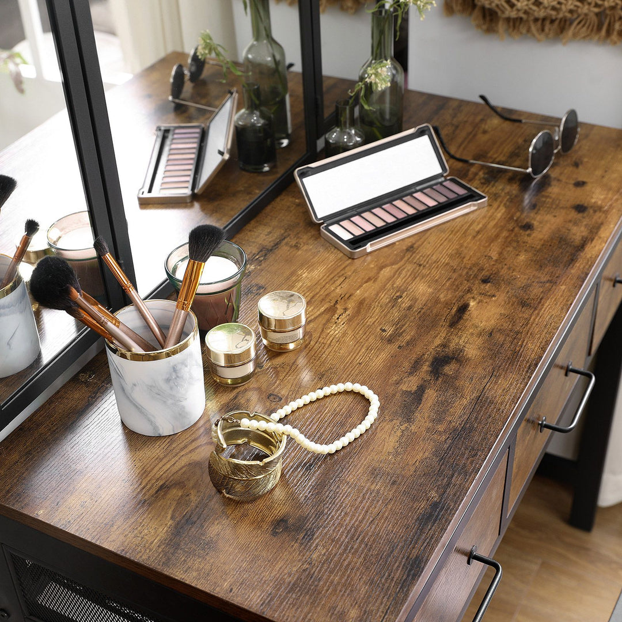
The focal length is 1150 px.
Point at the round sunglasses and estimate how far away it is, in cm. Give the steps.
Pixel: (535, 155)
Opposite edges: (445, 152), (553, 156)
Apparent size = sqrt((553 - 445)**2 + (156 - 152)**2) = 108 px
True size ~ 13.0 cm
Distance from the camera = focal length * true size / apparent size = 1150 * 13.0 / 108 = 138.4 cm
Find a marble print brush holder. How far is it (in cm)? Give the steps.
Pixel: (158, 375)
Opposite edges: (154, 300), (162, 435)
Apparent size = sqrt((162 - 154)**2 + (435 - 300)**2) = 135 px
True size ~ 12.1 cm
Distance from the camera = focal length * true size / apparent size = 1150 * 12.1 / 135 = 103.1 cm
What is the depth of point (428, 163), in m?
1.368
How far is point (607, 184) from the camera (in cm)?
139.3
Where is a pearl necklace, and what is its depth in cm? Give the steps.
Pixel: (313, 398)
Opposite edges: (241, 426), (379, 406)
Apparent size = sqrt((379 - 241)**2 + (426 - 406)**2) = 139 px
True size ~ 12.7 cm
Distance from the camera = focal length * true size / apparent size = 1150 * 12.7 / 139 = 105.1 cm
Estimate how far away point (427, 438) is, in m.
1.041
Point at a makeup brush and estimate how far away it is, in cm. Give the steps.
Pixel: (193, 274)
Opposite edges: (169, 346), (210, 224)
Apparent size = sqrt((210 - 169)**2 + (346 - 224)**2) = 129 px
True size ~ 11.5 cm
Distance from the camera = focal length * true size / apparent size = 1150 * 11.5 / 129 = 102.5 cm
